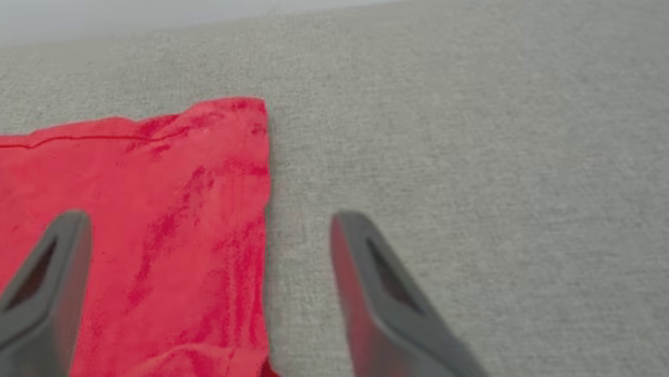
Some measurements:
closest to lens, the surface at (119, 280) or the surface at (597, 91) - The surface at (119, 280).
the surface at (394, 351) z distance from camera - 3.2 in.
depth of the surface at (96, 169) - 11.7 in.
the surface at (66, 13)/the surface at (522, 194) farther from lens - The surface at (66, 13).
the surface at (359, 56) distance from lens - 15.2 in.
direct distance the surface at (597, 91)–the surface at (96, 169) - 10.4 in.
